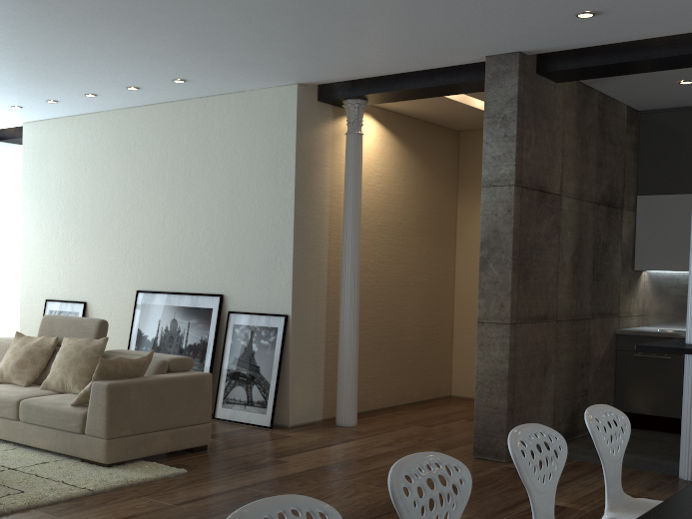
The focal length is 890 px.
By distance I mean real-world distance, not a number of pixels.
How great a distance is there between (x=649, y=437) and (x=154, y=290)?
189 inches

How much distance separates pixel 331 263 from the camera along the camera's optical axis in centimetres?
816

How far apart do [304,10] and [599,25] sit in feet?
6.26

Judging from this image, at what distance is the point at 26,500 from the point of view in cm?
488

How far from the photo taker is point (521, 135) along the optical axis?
21.6 ft

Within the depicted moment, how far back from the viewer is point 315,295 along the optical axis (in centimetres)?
797

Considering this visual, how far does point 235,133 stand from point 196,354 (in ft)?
6.84

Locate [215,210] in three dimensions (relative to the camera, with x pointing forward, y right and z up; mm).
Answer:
(8264, -1226, 462)

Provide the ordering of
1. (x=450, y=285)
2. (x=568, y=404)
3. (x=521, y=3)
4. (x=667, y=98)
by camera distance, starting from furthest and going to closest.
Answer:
1. (x=450, y=285)
2. (x=667, y=98)
3. (x=568, y=404)
4. (x=521, y=3)

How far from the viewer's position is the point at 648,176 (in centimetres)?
866

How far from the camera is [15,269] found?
36.3 feet

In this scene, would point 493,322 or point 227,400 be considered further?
point 227,400

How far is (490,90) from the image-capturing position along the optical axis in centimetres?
666

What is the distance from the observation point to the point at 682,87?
7.66m

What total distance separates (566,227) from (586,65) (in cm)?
137

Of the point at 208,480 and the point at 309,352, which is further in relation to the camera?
the point at 309,352

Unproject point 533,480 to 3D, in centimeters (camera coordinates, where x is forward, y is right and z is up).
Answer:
(302, 64, -75)

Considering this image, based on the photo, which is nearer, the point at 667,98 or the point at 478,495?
the point at 478,495

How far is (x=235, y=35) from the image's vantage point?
6210 millimetres

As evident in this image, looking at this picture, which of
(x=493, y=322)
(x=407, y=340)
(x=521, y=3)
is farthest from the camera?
(x=407, y=340)

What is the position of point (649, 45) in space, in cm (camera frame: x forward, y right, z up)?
(631, 209, 147)

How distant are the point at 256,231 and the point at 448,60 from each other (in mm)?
2309

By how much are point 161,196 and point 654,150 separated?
4762mm
